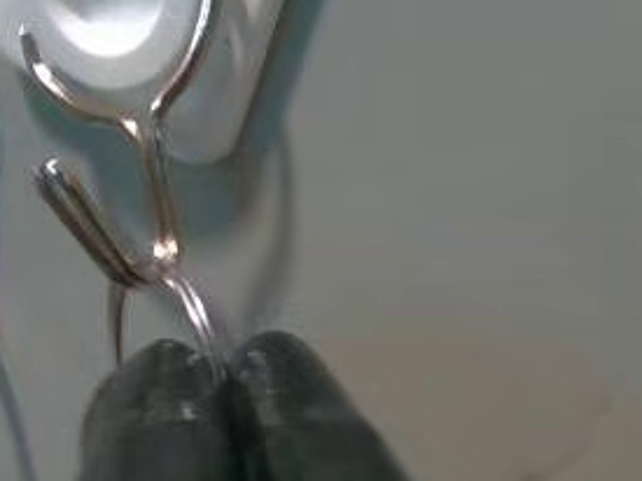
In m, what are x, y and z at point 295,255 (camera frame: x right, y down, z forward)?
(-0.004, 0.002, 0.124)

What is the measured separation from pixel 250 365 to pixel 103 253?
1.98 inches

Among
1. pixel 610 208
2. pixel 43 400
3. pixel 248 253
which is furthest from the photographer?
pixel 43 400

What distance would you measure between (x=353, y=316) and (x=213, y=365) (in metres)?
0.03

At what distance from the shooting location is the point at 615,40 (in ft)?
0.33

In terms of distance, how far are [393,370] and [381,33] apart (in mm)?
42

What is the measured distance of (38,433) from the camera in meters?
0.16

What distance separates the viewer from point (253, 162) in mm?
122

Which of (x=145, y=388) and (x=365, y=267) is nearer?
(x=145, y=388)

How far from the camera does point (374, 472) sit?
74 millimetres

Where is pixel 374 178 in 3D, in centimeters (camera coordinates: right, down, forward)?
(0.6, -0.7, 11.5)

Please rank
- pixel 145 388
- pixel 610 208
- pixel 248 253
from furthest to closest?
pixel 248 253
pixel 610 208
pixel 145 388

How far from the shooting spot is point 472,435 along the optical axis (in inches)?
4.76

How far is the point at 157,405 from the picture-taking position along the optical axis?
7.9 cm

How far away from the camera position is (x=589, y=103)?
10.2 centimetres

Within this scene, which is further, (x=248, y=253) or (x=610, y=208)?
(x=248, y=253)

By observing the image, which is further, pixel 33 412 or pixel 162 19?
pixel 33 412

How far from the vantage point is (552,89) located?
10.3cm

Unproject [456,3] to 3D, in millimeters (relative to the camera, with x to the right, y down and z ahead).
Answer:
(14, -24, 104)

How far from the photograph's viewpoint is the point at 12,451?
168mm

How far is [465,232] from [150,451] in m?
0.05

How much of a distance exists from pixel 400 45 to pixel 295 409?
0.149 feet
